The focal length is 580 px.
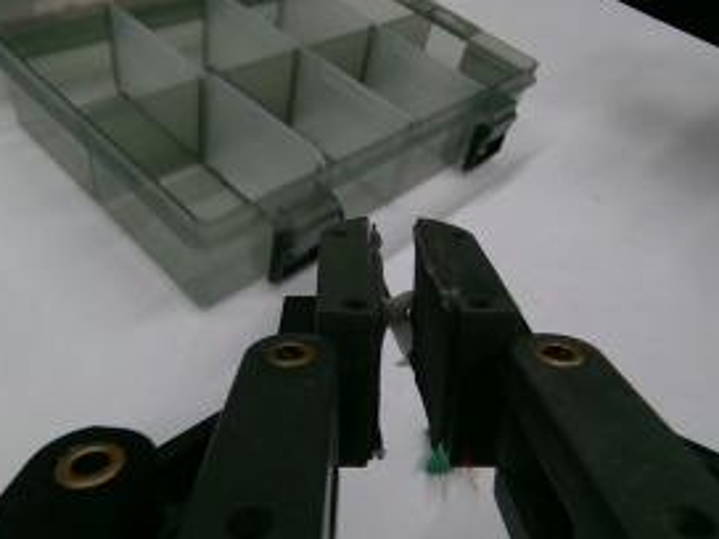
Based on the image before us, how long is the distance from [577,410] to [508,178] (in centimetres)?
22.8

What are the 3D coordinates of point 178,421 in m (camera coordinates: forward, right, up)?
(0.162, -0.051, -0.043)

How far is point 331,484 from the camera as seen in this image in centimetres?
6.0

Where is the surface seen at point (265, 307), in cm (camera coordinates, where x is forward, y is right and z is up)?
(19.6, -3.2, -1.3)

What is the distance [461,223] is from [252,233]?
0.105 metres

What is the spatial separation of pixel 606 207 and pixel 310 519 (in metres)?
0.266

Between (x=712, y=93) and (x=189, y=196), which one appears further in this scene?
(x=712, y=93)

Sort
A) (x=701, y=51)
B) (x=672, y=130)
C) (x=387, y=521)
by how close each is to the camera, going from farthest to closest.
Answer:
(x=701, y=51) > (x=672, y=130) > (x=387, y=521)

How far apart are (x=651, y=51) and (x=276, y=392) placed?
1.512 feet

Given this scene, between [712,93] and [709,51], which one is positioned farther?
[709,51]

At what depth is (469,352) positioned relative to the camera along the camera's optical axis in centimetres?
8.1

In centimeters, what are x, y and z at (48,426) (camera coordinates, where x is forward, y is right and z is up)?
(15.4, -8.4, -4.3)

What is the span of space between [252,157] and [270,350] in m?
0.148

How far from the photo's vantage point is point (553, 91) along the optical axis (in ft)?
1.153

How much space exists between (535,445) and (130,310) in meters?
0.150

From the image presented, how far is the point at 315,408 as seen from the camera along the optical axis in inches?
2.56

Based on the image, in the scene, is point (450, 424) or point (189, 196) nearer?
point (450, 424)

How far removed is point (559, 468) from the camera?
62 mm

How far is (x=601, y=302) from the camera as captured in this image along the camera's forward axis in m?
0.233

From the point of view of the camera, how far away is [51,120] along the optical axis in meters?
0.202

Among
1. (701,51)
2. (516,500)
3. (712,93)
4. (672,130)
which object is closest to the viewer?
(516,500)

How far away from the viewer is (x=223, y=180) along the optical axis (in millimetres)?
230

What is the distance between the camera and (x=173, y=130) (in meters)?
0.219
